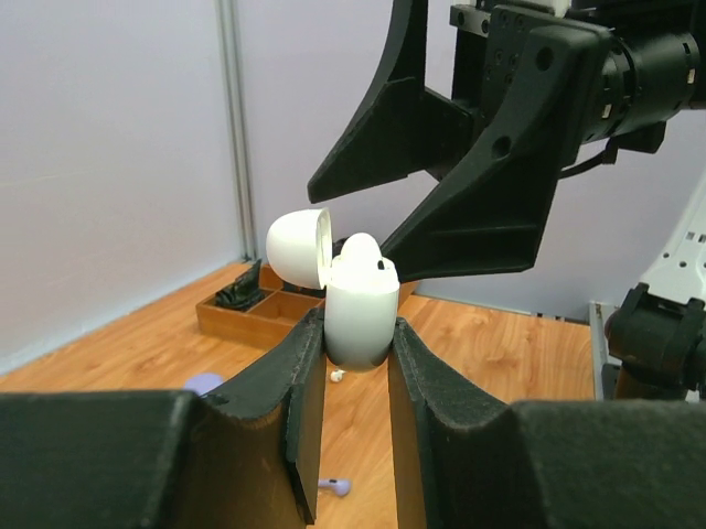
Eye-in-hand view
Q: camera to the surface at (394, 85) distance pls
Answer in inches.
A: 9.1 inches
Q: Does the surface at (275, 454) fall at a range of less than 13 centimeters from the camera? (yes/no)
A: yes
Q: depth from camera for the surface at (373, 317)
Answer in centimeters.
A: 11.3 centimeters
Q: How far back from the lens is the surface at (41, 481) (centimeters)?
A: 3.0 centimeters
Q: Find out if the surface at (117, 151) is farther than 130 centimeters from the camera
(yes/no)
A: no
